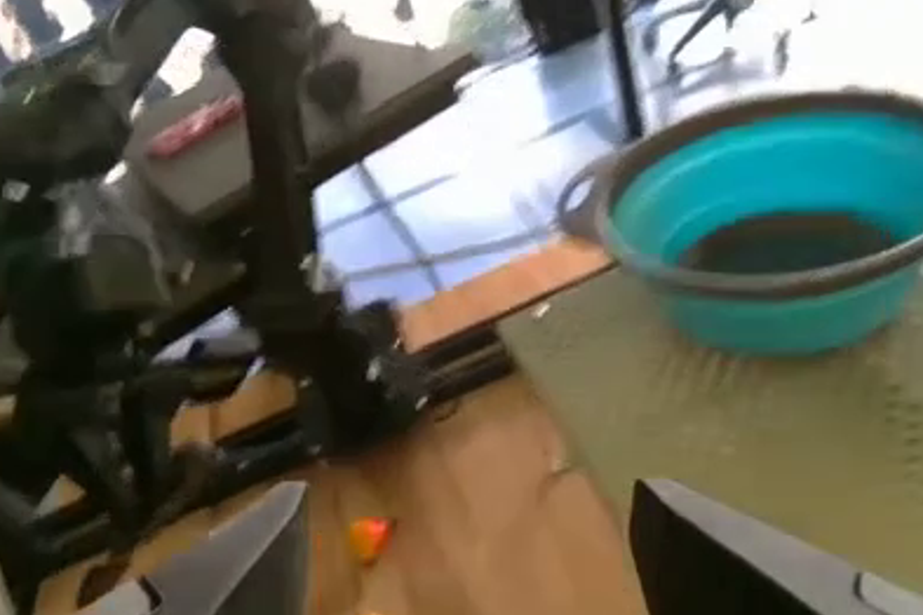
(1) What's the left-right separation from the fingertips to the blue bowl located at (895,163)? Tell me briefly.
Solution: Close to 27.0 cm to the right.
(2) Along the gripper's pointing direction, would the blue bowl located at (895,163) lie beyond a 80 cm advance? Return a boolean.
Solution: False
